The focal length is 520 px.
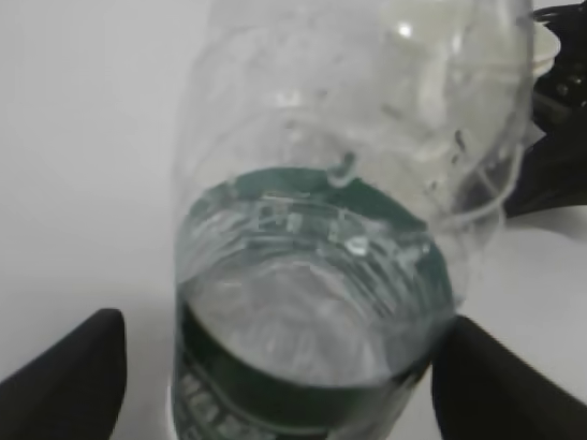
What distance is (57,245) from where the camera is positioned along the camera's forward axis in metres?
0.19

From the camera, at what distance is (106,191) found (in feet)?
0.71

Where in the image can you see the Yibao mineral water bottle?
(319,311)

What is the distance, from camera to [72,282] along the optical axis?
181 millimetres

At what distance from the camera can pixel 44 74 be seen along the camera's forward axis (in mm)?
265

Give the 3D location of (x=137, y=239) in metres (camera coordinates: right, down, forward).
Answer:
(-0.060, 0.008, 0.203)

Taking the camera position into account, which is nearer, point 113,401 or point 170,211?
point 113,401

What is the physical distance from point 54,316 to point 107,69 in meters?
0.16

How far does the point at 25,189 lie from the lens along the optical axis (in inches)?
8.12

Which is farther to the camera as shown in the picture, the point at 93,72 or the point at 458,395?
the point at 93,72

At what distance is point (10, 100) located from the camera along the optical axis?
243 mm

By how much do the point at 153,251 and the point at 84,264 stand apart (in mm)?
25

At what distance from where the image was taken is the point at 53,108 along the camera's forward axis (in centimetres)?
24.6

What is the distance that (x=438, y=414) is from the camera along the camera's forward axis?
0.11 meters

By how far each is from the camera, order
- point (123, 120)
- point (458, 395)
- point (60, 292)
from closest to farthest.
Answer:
point (458, 395) → point (60, 292) → point (123, 120)

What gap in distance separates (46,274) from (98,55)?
159mm

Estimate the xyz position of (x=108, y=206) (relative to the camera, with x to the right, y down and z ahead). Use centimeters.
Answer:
(-7.5, -0.5, 21.1)
